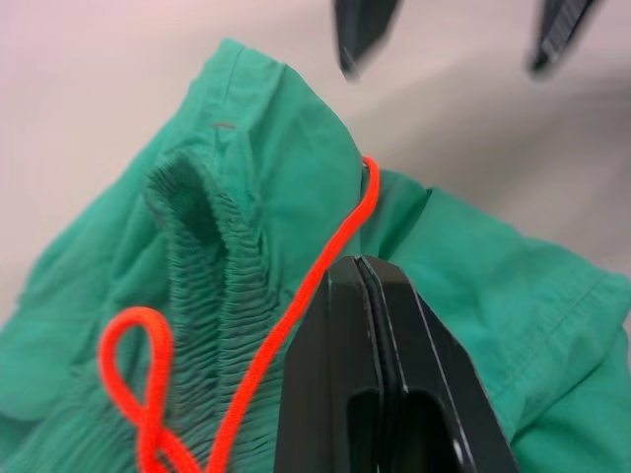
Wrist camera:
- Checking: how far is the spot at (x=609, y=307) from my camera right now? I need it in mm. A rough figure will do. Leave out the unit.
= 128
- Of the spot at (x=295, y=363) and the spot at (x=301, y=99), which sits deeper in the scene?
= spot at (x=301, y=99)
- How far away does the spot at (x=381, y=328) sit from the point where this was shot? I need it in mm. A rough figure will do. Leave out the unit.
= 65
